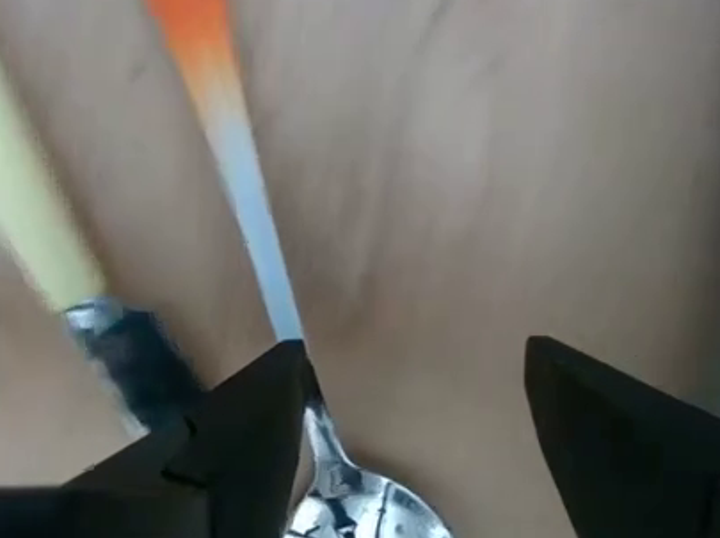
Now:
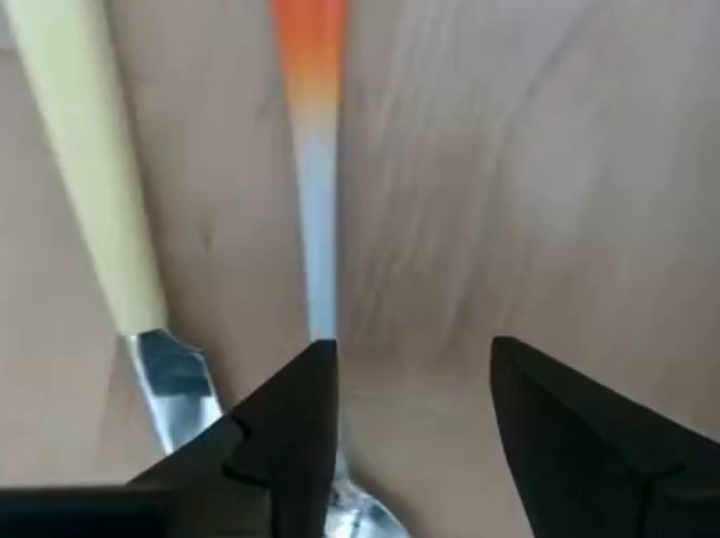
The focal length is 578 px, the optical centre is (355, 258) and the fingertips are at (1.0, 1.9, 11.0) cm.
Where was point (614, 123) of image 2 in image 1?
[507, 75]
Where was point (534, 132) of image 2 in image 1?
[428, 87]
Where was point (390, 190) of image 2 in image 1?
[284, 150]
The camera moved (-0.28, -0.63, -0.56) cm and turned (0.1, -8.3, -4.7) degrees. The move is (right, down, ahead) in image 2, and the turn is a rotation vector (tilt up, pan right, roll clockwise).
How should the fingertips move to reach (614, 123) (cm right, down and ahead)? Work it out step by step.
In image 1: (507, 75)
Lens distortion: small
Corrected for the turn = (507, 75) rotated by (-0.1, 8.3, 4.7) degrees = (616, 84)
Shift in y = 84 − 123 = -39 px
Pixels from centre = 84 − 258 = -174 px
Depth = (focal length × move down − pixels from centre × move ahead) / shift = (578 × (-0.63) − (-174) × (-0.56)) / (-39) = (-364.14 − 97.44) / (-39) = -461.58 / (-39) = 11.8 cm
Right of the camera = (x − centre x) × depth / focal length = (614 − 355) × 11.8 / 578 = 5.3 cm
Down from the camera = (y − centre y) × depth / focal length = (123 − 258) × 11.8 / 578 = -2.8 cm
From the fingertips = (right, down, depth) − fingertips = (5.3, -2.8, 11.8) − (1.0, 1.9, 11.0) = (4.3, -4.7, 0.8) cm
Between the fingers? no
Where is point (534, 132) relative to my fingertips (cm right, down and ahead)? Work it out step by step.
In image 1: (428, 87)
Lens distortion: small
Corrected for the turn = (428, 87) rotated by (-0.1, 8.3, 4.7) degrees = (530, 93)
Shift in y = 93 − 132 = -39 px
Pixels from centre = 93 − 258 = -165 px
Depth = (focal length × move down − pixels from centre × move ahead) / shift = (578 × (-0.63) − (-165) × (-0.56)) / (-39) = (-364.14 − 92.4) / (-39) = -456.54 / (-39) = 11.7 cm
Right of the camera = (x − centre x) × depth / focal length = (534 − 355) × 11.7 / 578 = 3.6 cm
Down from the camera = (y − centre y) × depth / focal length = (132 − 258) × 11.7 / 578 = -2.6 cm
From the fingertips = (right, down, depth) − fingertips = (3.6, -2.6, 11.7) − (1.0, 1.9, 11.0) = (2.6, -4.5, 0.7) cm
Between the fingers? no
